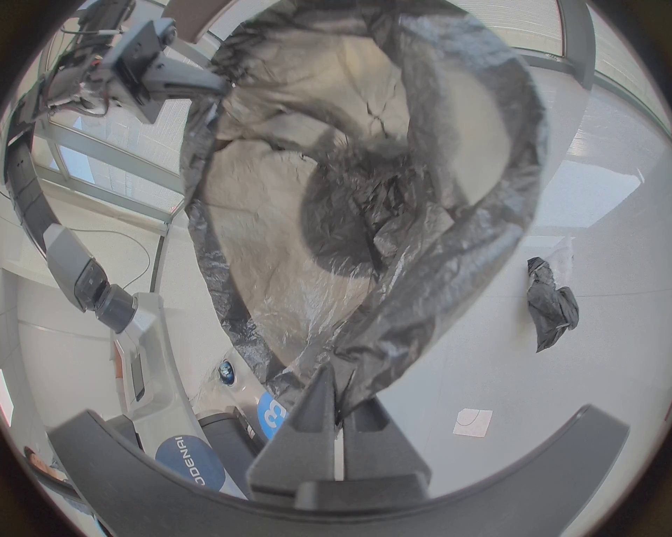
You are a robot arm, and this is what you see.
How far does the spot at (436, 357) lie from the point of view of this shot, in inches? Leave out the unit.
13.1
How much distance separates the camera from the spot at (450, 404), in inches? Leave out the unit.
11.4
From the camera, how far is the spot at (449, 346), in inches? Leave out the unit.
12.8
